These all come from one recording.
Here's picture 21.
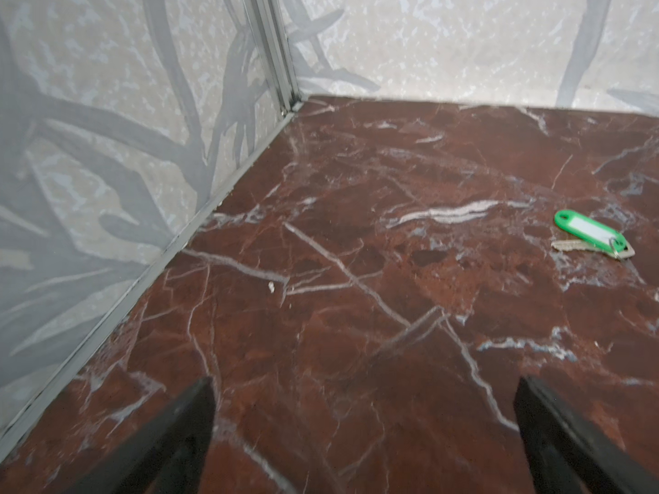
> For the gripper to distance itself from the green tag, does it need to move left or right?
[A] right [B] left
B
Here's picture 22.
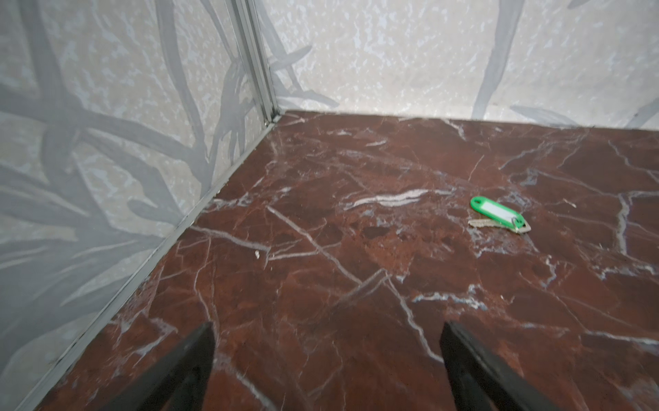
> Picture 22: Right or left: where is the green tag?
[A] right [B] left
A
